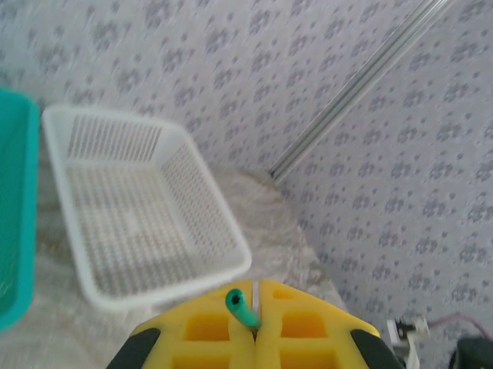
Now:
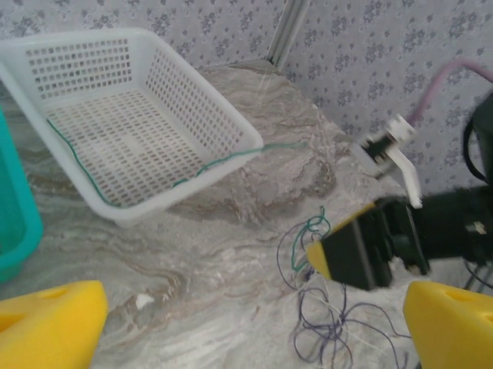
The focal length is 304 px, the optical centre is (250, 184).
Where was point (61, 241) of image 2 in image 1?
hidden
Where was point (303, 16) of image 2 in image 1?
[310, 150]
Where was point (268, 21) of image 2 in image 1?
[280, 144]
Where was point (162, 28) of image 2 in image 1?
[193, 127]
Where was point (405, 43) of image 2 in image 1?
[387, 204]
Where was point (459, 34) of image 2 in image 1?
[430, 214]
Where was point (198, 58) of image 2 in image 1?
[212, 156]
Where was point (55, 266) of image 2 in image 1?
[11, 333]
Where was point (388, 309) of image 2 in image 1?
out of view
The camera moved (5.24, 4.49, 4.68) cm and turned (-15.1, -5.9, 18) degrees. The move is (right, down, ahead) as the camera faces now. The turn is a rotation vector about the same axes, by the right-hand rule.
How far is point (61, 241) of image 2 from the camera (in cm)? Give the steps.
Match in image 1: hidden, so can't triangulate
Estimated depth ≈ 38.8 cm
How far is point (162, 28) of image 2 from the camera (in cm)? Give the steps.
Match in image 1: (193, 127)
Lens distortion: small
Corrected for the turn = (193, 127) rotated by (15.1, 5.9, -18) degrees = (193, 58)
Parallax in x = 193 - 162 = 31 px
Pixels from centre = 193 - 250 = -57 px
Depth = (focal length × move right - pixels from centre × move ahead) / parallax = (304 × 5.24 - (-57) × 4.68) / 31 = (1592.96 - (-266.76)) / 31 = 1859.72 / 31 = 60.0 cm
